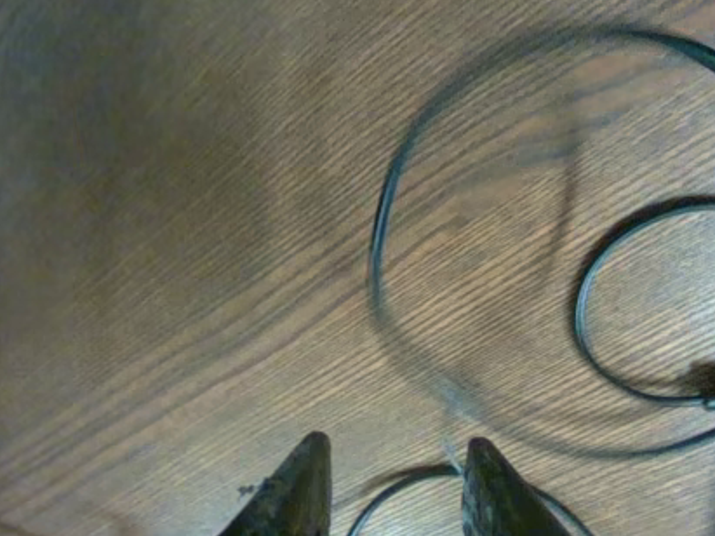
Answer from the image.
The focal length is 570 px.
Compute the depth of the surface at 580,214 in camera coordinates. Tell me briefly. From the lens, the surface at 580,214 is about 18.6 centimetres away.
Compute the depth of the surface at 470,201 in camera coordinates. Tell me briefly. From the lens, the surface at 470,201 is about 19.8 centimetres away.
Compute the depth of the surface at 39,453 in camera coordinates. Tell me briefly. From the lens, the surface at 39,453 is about 30.1 centimetres away.
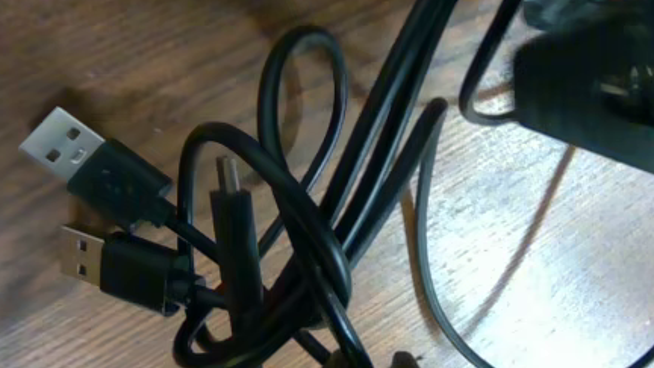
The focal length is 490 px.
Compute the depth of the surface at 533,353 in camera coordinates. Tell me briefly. From the lens, the surface at 533,353 is about 20.7 centimetres away.
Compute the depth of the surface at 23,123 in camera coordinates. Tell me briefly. From the lens, the surface at 23,123 is about 11.3 centimetres away.
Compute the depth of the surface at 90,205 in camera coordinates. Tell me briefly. From the lens, the surface at 90,205 is about 11.5 centimetres away.
